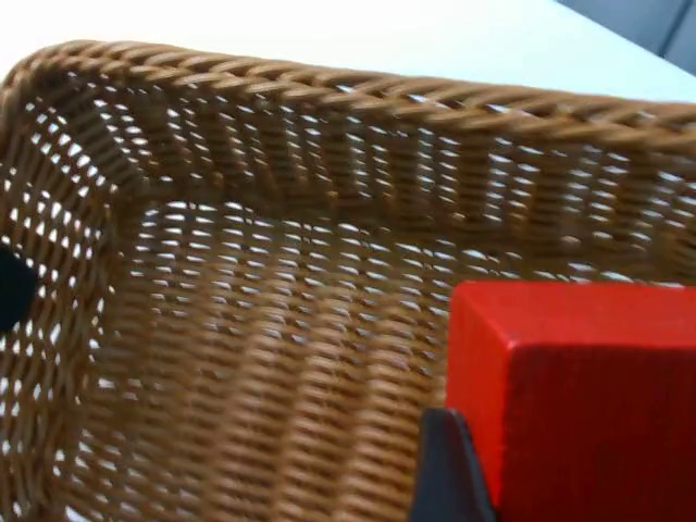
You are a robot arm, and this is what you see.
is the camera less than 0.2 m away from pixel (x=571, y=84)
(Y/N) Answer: N
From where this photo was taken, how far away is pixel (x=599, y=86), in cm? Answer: around 40.7 cm
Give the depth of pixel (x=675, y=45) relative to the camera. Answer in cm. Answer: around 44.4 cm
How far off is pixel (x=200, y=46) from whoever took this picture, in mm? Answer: around 418 mm
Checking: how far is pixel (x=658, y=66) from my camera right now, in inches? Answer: around 16.3 in
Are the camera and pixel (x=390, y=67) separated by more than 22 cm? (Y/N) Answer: Y
